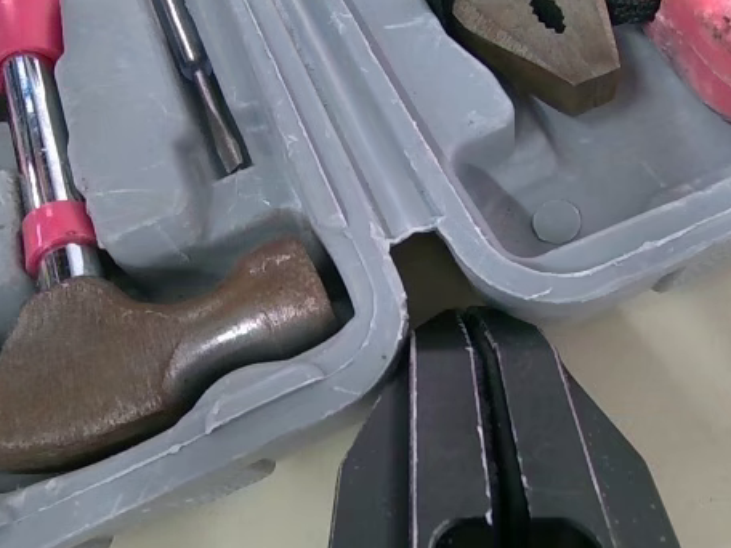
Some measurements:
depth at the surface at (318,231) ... 93mm.
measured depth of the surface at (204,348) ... 90mm.
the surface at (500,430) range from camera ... 66mm.
